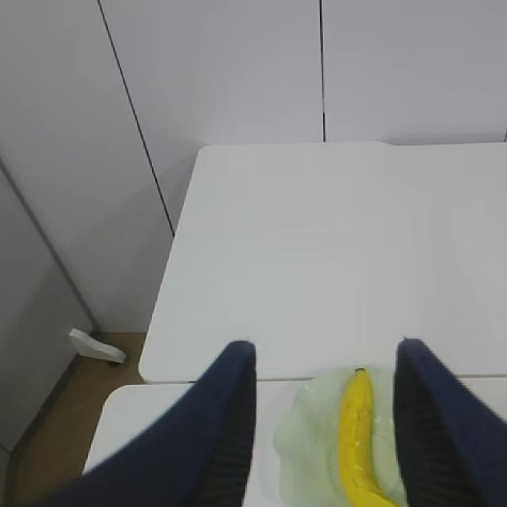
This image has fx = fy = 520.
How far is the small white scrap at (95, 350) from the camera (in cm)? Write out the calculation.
True size ≈ 17.7 cm
Opposite edges: (67, 337), (121, 363)
Size in pixels = √((121 - 67)² + (363 - 337)²) = 60 px
Depth = focal length × true size / size in pixels = 520 × 17.7 / 60 = 153.4 cm
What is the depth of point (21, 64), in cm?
105.0
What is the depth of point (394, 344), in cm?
77.9
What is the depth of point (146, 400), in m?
0.734
